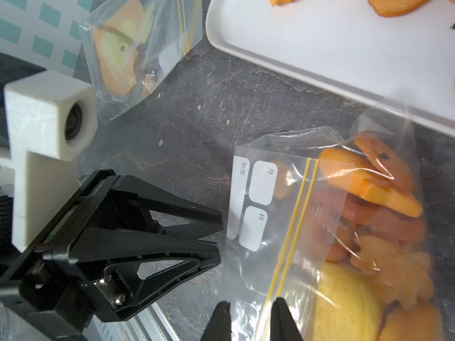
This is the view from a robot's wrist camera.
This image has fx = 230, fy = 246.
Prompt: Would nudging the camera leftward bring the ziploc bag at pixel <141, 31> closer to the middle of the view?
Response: Yes.

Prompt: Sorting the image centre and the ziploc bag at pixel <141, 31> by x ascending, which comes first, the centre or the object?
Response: The object.

